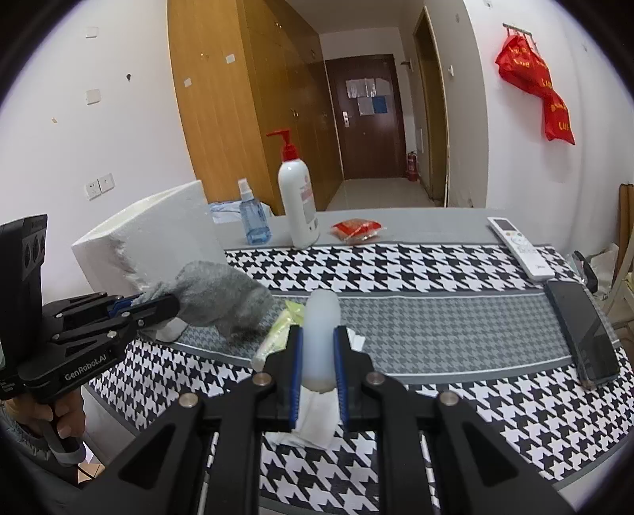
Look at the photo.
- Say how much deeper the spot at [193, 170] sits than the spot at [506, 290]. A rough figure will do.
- approximately 1232 millimeters
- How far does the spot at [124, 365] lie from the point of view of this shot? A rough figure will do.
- approximately 232 millimeters
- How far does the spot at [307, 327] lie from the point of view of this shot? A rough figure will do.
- approximately 126 millimeters
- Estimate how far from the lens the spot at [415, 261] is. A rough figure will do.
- approximately 326 millimeters
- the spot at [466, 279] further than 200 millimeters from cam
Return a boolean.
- true
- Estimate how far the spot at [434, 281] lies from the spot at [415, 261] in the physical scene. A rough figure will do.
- approximately 52 millimeters
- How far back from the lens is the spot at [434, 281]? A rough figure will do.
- approximately 282 millimeters
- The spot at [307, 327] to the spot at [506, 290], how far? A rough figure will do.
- approximately 271 millimeters
